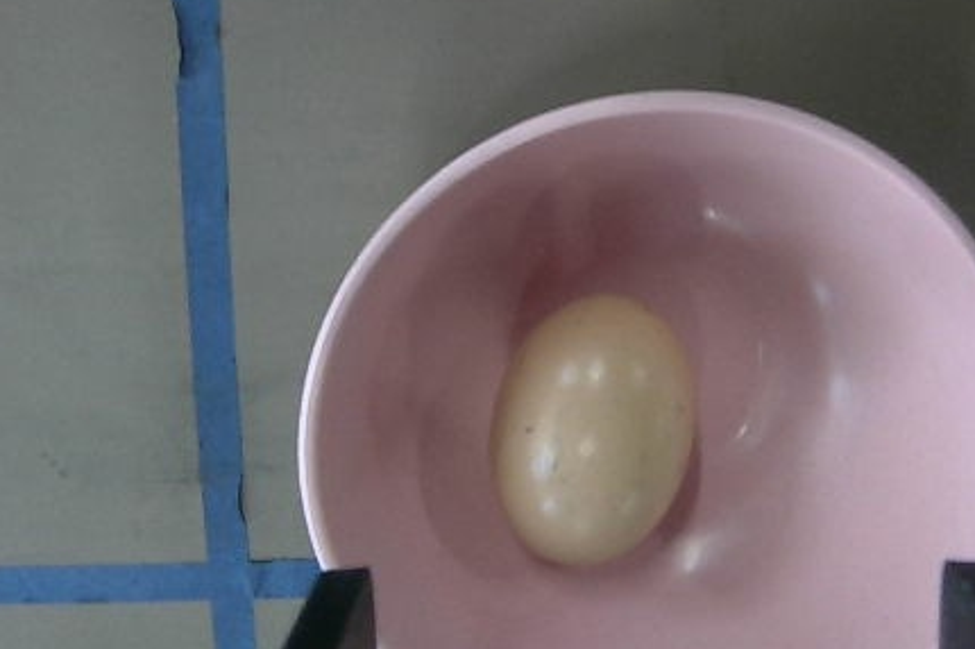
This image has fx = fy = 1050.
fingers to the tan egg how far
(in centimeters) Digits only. 5.7
